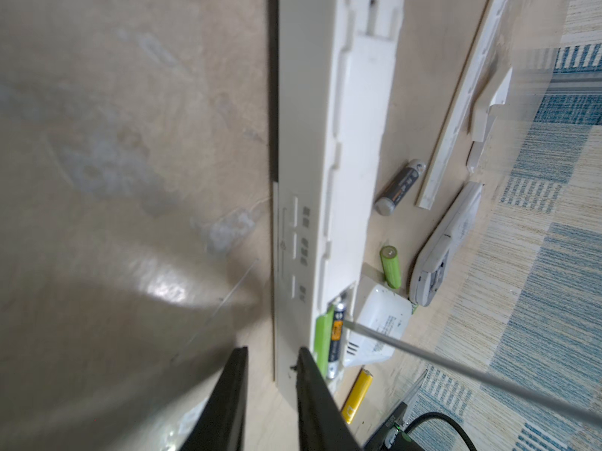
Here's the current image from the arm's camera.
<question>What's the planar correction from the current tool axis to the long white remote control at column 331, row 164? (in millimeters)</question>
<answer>The alignment correction needed for the long white remote control at column 331, row 164 in the tool frame is 17 millimeters to the right and 69 millimeters up.</answer>
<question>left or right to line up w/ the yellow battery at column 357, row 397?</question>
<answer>Confirmed: right.</answer>
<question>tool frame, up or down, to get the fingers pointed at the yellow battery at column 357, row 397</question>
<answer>In the tool frame, the vertical direction toward the yellow battery at column 357, row 397 is down.</answer>
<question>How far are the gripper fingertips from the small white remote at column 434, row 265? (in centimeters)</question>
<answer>Around 19.2 centimeters to the small white remote at column 434, row 265.</answer>
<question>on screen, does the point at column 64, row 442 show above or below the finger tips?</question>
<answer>The point at column 64, row 442 appears below the finger tips in the image.</answer>
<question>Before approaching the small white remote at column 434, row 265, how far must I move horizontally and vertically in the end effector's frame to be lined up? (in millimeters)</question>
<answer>The in-plane displacement from the gripper axis to the small white remote at column 434, row 265 amounts to 145 millimeters to the right and 46 millimeters down.</answer>
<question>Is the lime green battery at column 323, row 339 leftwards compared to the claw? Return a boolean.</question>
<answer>false</answer>
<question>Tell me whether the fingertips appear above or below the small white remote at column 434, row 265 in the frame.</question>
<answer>In the frame, the fingertips are below the small white remote at column 434, row 265.</answer>
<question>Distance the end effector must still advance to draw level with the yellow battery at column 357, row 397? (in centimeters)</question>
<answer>6.8 centimeters forward.</answer>
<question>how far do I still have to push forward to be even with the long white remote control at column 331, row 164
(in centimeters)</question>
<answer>0.6 centimeters or so.</answer>
